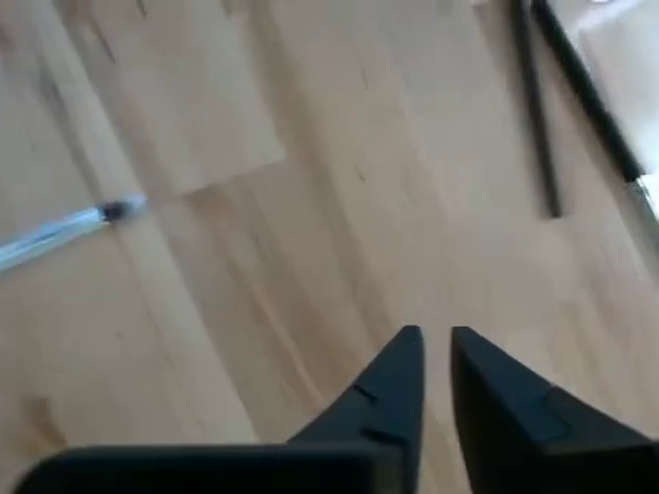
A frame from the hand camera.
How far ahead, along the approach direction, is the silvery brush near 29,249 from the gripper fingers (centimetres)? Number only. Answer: 2.5
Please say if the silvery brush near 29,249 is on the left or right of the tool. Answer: left
